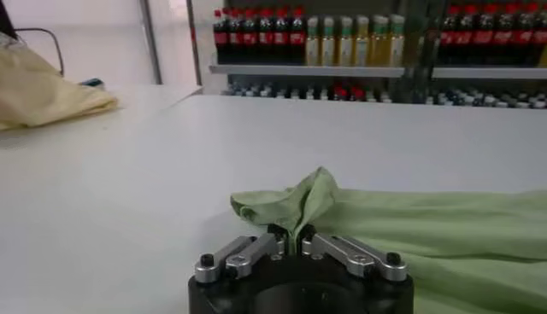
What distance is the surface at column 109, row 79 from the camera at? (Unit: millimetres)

The camera is 1947 millimetres from the surface at column 109, row 79.

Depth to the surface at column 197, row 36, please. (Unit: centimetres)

That's 125.2 centimetres.

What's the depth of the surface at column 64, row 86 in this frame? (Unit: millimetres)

Estimated at 477 millimetres.

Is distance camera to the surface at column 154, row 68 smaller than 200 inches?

yes

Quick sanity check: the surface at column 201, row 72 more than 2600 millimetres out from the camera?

no

